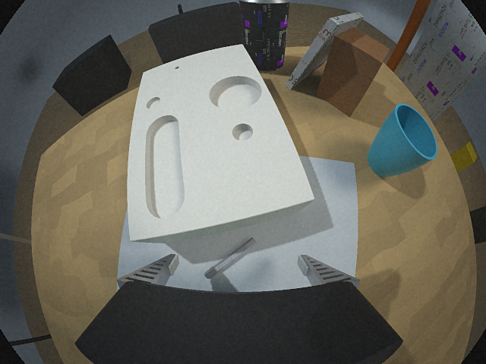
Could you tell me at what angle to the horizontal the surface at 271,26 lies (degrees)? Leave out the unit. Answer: 90
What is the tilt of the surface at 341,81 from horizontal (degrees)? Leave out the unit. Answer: 90
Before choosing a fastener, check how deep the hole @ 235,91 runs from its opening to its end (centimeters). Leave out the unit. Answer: 1.1
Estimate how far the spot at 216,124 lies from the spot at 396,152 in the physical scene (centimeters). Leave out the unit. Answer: 17.0
